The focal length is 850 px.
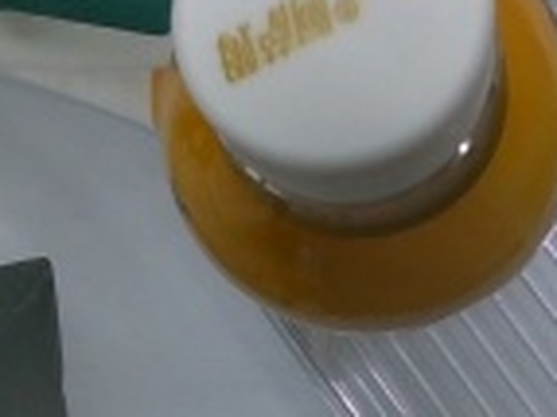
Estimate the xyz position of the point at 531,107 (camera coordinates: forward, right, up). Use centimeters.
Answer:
(10.5, 3.2, 1.3)

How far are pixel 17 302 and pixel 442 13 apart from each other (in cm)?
5.0

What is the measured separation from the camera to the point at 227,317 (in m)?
0.250

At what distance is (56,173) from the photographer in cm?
26.5

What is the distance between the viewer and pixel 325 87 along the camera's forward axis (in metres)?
0.076

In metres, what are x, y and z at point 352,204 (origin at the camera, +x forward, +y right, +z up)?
(0.088, 0.008, 0.000)

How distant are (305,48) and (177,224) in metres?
0.183

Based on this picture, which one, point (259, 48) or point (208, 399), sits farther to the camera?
point (208, 399)

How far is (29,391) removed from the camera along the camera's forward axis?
0.288 ft

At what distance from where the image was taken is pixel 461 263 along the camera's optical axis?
0.356ft

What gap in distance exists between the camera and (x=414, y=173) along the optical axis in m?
0.082

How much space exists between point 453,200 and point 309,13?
3.4 centimetres

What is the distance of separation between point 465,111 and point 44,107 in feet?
0.691

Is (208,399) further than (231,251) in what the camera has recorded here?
Yes

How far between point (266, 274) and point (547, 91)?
0.044 meters

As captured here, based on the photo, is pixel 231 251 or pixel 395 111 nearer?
pixel 395 111

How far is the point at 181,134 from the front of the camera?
0.118 metres

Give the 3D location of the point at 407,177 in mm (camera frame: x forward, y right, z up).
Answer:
(82, 13, 3)

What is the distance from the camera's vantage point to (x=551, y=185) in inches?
4.31

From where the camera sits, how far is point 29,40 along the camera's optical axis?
8.67 inches

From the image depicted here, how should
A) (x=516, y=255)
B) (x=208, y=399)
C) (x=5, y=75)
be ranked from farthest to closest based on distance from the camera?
1. (x=5, y=75)
2. (x=208, y=399)
3. (x=516, y=255)

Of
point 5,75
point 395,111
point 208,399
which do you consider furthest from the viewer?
point 5,75
